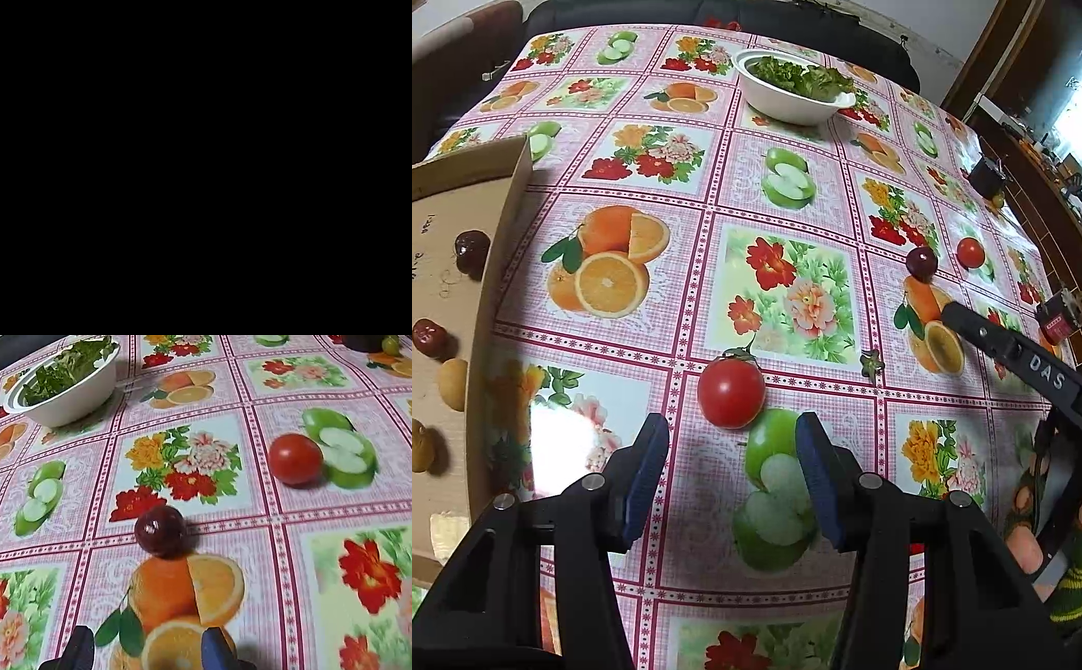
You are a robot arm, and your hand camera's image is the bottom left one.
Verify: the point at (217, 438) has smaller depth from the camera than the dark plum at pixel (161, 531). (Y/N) N
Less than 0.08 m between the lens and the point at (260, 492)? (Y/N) N
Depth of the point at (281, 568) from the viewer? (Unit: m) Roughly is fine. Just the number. 0.16
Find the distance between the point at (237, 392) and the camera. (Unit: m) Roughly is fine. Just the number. 0.28
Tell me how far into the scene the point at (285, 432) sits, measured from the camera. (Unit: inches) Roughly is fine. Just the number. 9
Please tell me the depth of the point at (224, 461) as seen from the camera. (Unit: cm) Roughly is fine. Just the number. 22
